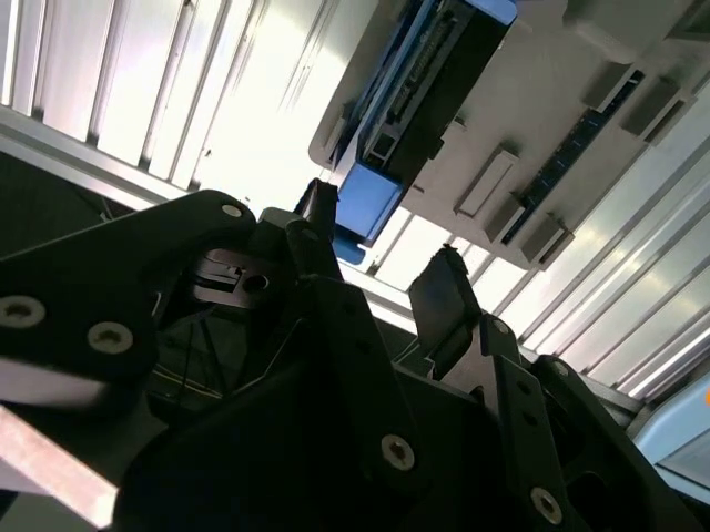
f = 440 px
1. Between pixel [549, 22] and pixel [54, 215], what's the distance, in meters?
I'd say 1.387 meters.
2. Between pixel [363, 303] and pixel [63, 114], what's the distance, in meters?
I'd say 0.325 meters.
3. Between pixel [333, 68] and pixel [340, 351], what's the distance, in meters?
I'd say 0.261 meters.
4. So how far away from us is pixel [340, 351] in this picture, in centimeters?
It's about 7.6 centimeters away.
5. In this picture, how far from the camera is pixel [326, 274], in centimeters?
Somewhere near 10.1 centimeters.
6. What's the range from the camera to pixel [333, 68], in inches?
I'd say 11.5 inches.
